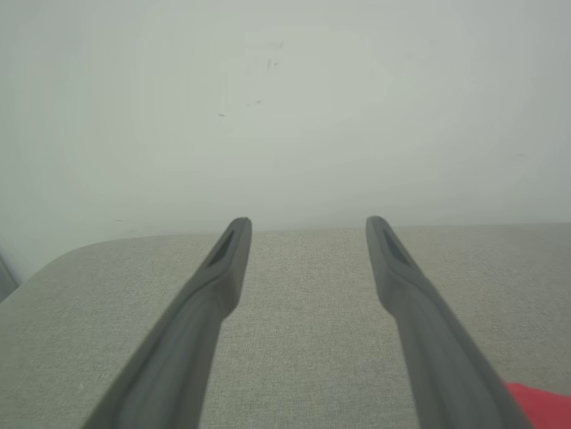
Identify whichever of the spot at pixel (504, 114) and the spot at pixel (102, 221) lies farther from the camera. spot at pixel (102, 221)
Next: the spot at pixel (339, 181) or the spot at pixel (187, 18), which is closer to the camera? spot at pixel (187, 18)
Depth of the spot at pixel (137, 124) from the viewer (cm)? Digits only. 61
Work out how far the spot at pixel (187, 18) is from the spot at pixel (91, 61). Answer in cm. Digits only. 20
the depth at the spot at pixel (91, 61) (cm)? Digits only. 56
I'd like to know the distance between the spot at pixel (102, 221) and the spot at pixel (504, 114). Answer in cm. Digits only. 93
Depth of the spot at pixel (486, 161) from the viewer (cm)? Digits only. 60
